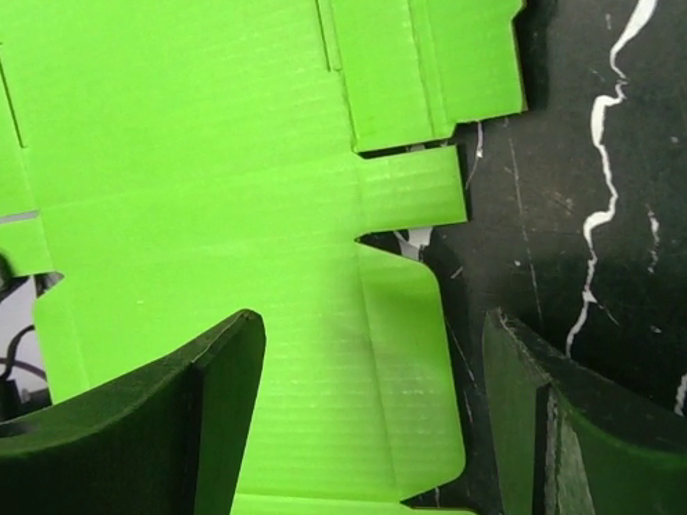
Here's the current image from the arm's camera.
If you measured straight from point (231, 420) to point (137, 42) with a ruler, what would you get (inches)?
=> 4.8 inches
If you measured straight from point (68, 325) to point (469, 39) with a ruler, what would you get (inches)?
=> 6.7 inches
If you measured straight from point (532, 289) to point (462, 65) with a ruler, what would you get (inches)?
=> 2.2 inches
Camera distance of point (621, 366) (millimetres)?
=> 125 millimetres
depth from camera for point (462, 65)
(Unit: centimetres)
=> 13.7 centimetres
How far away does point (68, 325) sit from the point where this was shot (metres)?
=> 0.223 metres
